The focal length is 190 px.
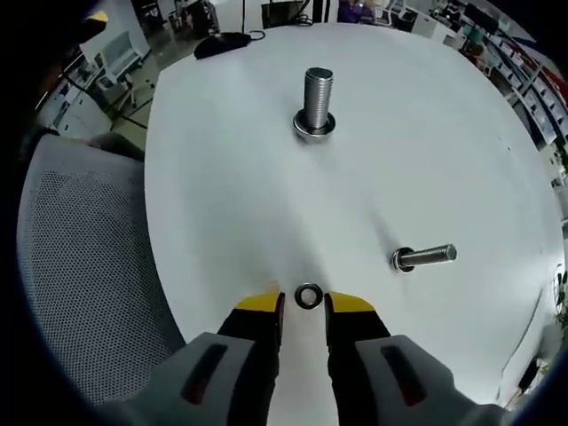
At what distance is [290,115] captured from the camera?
0.17m

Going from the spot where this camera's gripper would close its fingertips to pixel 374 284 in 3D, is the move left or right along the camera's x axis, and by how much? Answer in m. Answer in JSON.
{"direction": "right", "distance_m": 0.046}

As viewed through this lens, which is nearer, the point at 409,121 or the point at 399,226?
the point at 399,226

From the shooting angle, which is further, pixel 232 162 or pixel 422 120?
pixel 422 120

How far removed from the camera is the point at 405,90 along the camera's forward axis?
0.633 feet

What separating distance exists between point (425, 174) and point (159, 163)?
27.7cm

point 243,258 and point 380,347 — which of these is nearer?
point 380,347

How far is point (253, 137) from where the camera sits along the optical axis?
163 millimetres

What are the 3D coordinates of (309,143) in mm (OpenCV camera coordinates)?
(10, -61, 160)

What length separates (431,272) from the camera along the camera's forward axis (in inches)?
4.94

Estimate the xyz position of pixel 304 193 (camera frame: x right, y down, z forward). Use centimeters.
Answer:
(0.6, -1.5, 14.6)

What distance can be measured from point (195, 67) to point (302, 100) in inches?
9.30

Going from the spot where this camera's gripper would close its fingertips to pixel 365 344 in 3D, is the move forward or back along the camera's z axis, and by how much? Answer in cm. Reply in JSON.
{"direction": "back", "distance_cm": 7.1}

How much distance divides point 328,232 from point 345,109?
133 millimetres

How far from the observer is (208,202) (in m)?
0.14

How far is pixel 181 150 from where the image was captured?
6.34 inches

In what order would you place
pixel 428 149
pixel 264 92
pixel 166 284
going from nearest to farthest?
pixel 166 284 < pixel 428 149 < pixel 264 92

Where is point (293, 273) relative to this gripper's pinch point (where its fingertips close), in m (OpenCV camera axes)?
(-0.014, -0.011, 0.000)

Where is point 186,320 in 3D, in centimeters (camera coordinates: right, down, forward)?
(-9.1, 9.0, 11.5)

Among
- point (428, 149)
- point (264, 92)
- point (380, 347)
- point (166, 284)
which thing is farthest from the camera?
point (264, 92)

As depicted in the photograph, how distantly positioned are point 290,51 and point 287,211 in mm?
272

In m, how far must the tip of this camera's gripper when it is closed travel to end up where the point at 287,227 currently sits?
0.05

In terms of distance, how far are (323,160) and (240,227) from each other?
87mm

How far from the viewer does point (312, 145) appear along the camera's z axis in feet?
0.52

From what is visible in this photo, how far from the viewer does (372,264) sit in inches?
5.09

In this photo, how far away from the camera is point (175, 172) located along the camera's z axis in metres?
0.15

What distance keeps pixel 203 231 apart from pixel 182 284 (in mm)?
49
